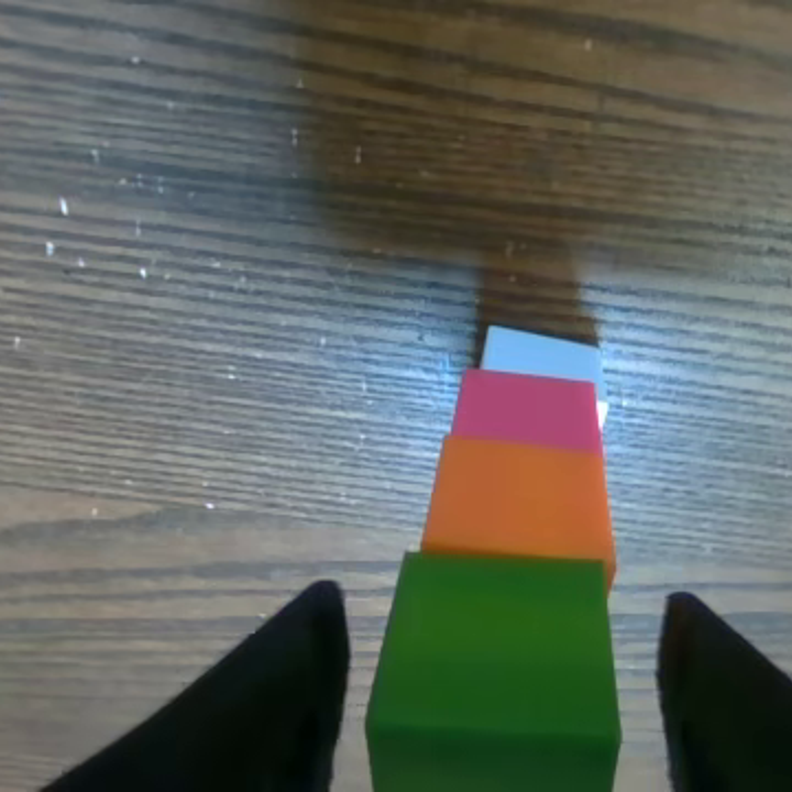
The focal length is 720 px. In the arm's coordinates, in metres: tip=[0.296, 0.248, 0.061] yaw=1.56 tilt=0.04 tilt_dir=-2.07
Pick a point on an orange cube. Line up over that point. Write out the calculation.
Orange cube: at (522, 504)
Spot straight below the gripper: (518, 382)
Error right in the image ≈ 0.003 m
Error up in the image ≈ 0.014 m, after correcting for the viewing angle (in raw pixels, the point is below the landing spot)
Image right, in the arm's axes = (cos(yaw), sin(yaw)) = (cos(1.56), sin(1.56)) = (0.011, 1.000)
Image up, in the arm's axes = (-sin(yaw), cos(yaw)) = (-1.000, 0.011)
Move = error right × image right + error up × image up = 0.003 × (0.011, 1.000) + 0.014 × (-1.000, 0.011) = (-0.014, 0.003) m
Goal = tip + move = (0.296, 0.248) + (-0.014, 0.003) = (0.282, 0.251) m
Length of the move = √((-0.014)² + 0.003²) = 0.014 m
Lined up already (within 0.02 m)? 0.014 < 0.02, so yes
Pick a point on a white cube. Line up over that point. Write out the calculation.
White cube: at (544, 355)
Spot straight below the gripper: (518, 382)
Error right in the image ≈ 0.006 m
Error up in the image ≈ 0.009 m
Image right, in the arm's axes = (cos(yaw), sin(yaw)) = (cos(1.56), sin(1.56)) = (0.011, 1.000)
Image up, in the arm's axes = (-sin(yaw), cos(yaw)) = (-1.000, 0.011)
Move = error right × image right + error up × image up = 0.006 × (0.011, 1.000) + 0.009 × (-1.000, 0.011) = (-0.009, 0.006) m
Goal = tip + move = (0.296, 0.248) + (-0.009, 0.006) = (0.287, 0.254) m
Length of the move = √((-0.009)² + 0.006²) = 0.011 m
Lined up already (within 0.02 m)? 0.011 < 0.02, so yes
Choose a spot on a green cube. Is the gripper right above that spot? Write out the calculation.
Green cube: at (498, 669)
Spot straight below the gripper: (518, 382)
Error right in the image ≈ 0.001 m
Error up in the image ≈ 0.012 m, after correcting for the viewing angle (in raw pixels, the point is below the landing spot)
Image right, in the arm's axes = (cos(yaw), sin(yaw)) = (cos(1.56), sin(1.56)) = (0.011, 1.000)
Image up, in the arm's axes = (-sin(yaw), cos(yaw)) = (-1.000, 0.011)
Move = error right × image right + error up × image up = 0.001 × (0.011, 1.000) + 0.012 × (-1.000, 0.011) = (-0.012, 0.001) m
Goal = tip + move = (0.296, 0.248) + (-0.012, 0.001) = (0.284, 0.249) m
Length of the move = √((-0.012)² + 0.001²) = 0.012 m
Lined up (within 0.02 m)? 0.012 < 0.02, so yes
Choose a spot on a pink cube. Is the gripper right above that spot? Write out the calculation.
Pink cube: at (529, 412)
Spot straight below the gripper: (518, 382)
Error right in the image ≈ 0.003 m
Error up in the image ≈ 0.016 m, after correcting for the viewing angle (in raw pixels, the point is below the landing spot)
Image right, in the arm's axes = (cos(yaw), sin(yaw)) = (cos(1.56), sin(1.56)) = (0.011, 1.000)
Image up, in the arm's axes = (-sin(yaw), cos(yaw)) = (-1.000, 0.011)
Move = error right × image right + error up × image up = 0.003 × (0.011, 1.000) + 0.016 × (-1.000, 0.011) = (-0.016, 0.003) m
Goal = tip + move = (0.296, 0.248) + (-0.016, 0.003) = (0.280, 0.251) m
Length of the move = √((-0.016)² + 0.003²) = 0.016 m
Lined up (within 0.02 m)? 0.016 < 0.02, so yes
